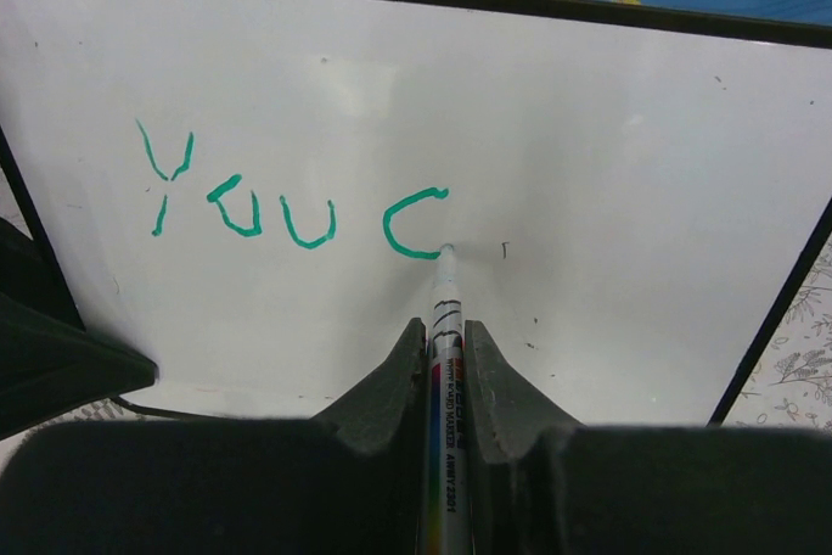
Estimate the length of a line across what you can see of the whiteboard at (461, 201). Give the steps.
Physical size ~ 28.6 cm
Edges: (28, 190), (823, 211)
Size in pixels = sqrt((823 - 28)**2 + (211 - 190)**2) = 795 px
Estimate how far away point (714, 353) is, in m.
0.210
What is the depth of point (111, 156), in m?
0.188
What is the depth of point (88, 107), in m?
0.178
